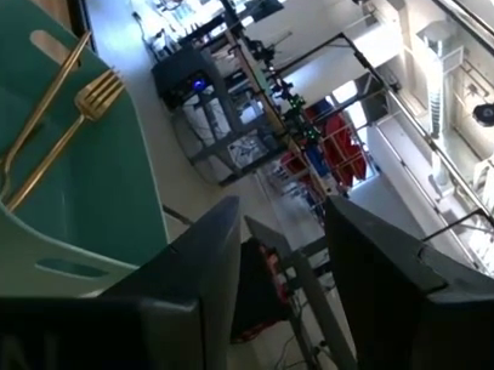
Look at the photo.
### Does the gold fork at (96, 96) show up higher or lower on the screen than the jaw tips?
higher

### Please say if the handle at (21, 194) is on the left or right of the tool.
left

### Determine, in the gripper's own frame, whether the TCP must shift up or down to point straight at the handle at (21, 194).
down

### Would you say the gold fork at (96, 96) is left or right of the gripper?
left

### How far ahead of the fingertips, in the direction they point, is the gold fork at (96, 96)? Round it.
24 cm

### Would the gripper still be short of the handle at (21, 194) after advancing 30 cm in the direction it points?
no

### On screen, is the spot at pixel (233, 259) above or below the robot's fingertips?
below

